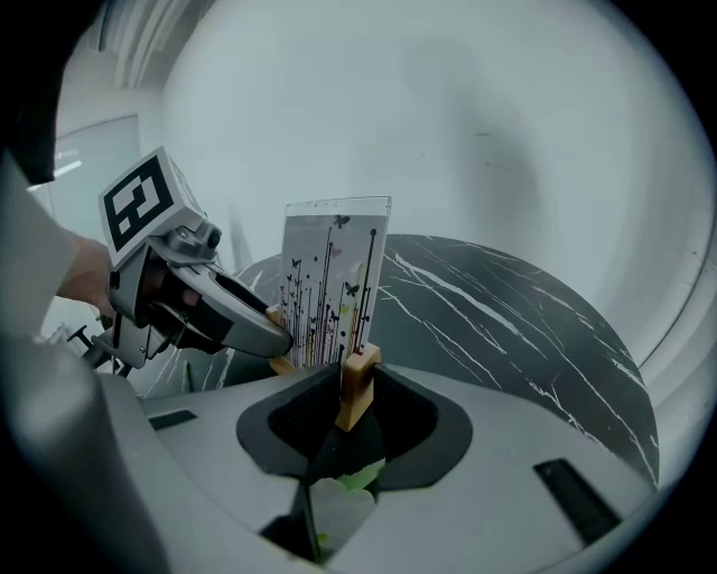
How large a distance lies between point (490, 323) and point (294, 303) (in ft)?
0.73

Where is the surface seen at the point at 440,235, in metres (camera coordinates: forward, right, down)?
(0.452, 0.236, -0.139)

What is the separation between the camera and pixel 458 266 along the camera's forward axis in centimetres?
30.3

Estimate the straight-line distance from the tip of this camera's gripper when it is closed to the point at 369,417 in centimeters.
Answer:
5.8

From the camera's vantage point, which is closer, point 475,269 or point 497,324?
point 497,324

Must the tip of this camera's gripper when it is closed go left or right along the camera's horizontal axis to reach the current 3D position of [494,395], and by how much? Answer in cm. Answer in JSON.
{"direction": "right", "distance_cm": 6.5}

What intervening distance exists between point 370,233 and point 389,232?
17.69 inches

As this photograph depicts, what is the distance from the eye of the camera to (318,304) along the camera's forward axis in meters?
0.12

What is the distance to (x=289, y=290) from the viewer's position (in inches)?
5.32

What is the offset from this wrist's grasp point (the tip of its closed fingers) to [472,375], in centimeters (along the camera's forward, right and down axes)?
(2.5, 11.4, 3.3)

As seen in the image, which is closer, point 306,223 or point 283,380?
point 283,380

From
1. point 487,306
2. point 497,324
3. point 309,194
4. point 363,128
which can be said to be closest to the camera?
point 497,324

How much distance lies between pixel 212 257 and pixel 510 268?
47.4cm

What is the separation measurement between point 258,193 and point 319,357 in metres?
0.89

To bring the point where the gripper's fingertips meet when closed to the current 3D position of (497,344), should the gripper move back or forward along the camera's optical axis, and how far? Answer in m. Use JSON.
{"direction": "forward", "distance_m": 0.044}

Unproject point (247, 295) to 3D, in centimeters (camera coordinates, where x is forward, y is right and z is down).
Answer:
(16.1, -11.9, 1.2)

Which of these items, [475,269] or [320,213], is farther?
[475,269]

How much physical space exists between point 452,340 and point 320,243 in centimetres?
16.7

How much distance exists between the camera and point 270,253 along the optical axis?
0.84 metres

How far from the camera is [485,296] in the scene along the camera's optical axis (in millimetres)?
218

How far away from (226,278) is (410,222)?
1.548 ft

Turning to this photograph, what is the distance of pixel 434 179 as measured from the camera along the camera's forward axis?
38.7 centimetres

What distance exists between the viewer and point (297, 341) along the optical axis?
0.12 meters

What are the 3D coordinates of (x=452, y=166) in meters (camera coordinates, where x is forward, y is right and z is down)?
(0.350, 0.238, -0.301)

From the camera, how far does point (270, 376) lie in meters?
0.15

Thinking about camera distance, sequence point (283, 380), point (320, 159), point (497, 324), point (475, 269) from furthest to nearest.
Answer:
point (320, 159) → point (475, 269) → point (497, 324) → point (283, 380)

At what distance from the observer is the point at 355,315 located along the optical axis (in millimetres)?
100
